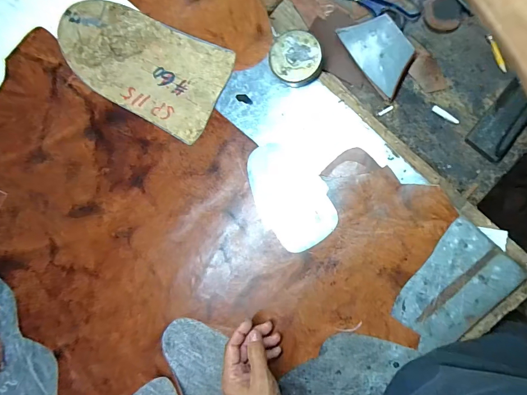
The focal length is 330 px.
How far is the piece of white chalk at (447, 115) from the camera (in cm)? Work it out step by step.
Opposite edges: (432, 107), (459, 123)
Real span ≈ 4.7 cm
Span in the image = √((459 - 432)² + (123 - 107)²) = 31 px
Depth = focal length · real span / span in the image = 330 · 4.7 / 31 = 50.0 cm
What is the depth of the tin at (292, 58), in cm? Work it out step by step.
Opposite edges: (295, 29), (295, 86)
Real span ≈ 8.4 cm
Span in the image = 86 - 29 = 57 px
Depth = focal length · real span / span in the image = 330 · 8.4 / 57 = 48.6 cm
